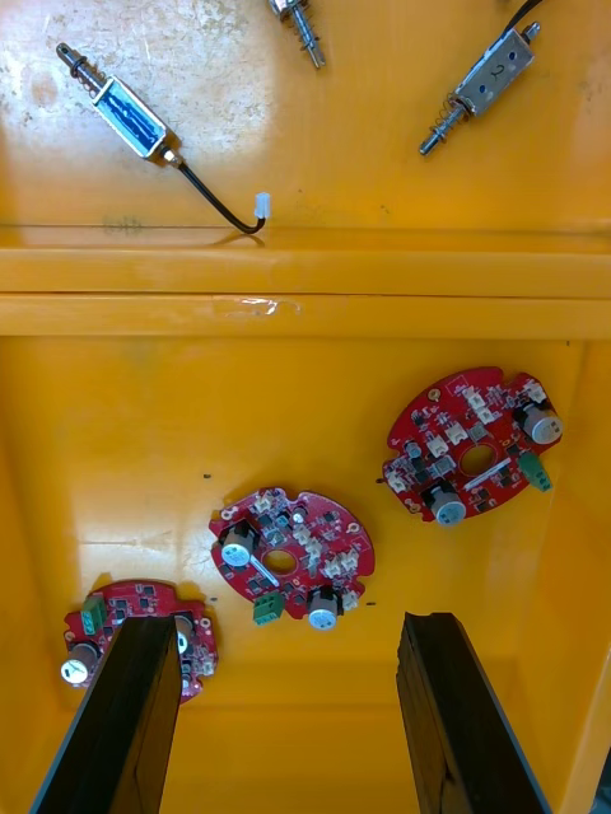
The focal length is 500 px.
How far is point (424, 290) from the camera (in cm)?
17.5
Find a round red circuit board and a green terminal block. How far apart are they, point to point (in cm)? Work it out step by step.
Round red circuit board: pixel (312, 541), depth ~ 27.2 cm
Green terminal block: pixel (266, 608), depth ~ 28.8 cm
Offset in the image plane ~ 5.1 cm
Depth offset = 28.8 - 27.2 = 1.6 cm
Distance = sqrt(offset in the image plane**2 + depth offset**2) = sqrt(5.1**2 + 1.6**2) = 5.3 cm
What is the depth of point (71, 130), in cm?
21.4
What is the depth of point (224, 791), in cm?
29.2
